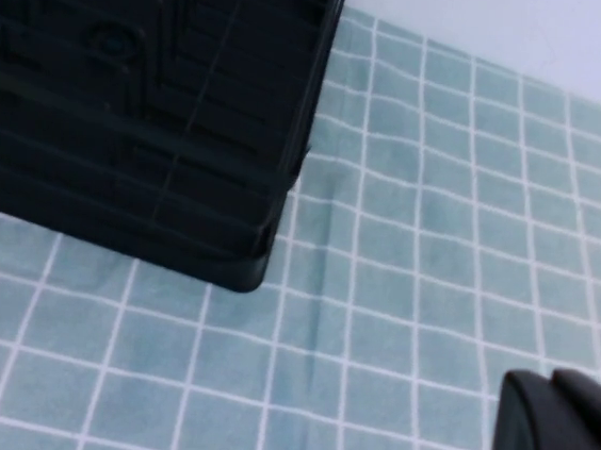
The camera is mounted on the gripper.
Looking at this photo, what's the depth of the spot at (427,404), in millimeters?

427 mm from the camera.

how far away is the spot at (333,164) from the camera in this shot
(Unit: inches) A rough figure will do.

The depth is 20 in.

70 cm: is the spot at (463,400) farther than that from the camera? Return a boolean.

false

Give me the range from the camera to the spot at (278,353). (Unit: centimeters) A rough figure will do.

I'd say 41 cm.

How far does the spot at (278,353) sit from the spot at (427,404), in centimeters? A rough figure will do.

About 11 cm.

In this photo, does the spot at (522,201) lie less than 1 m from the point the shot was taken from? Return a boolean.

true

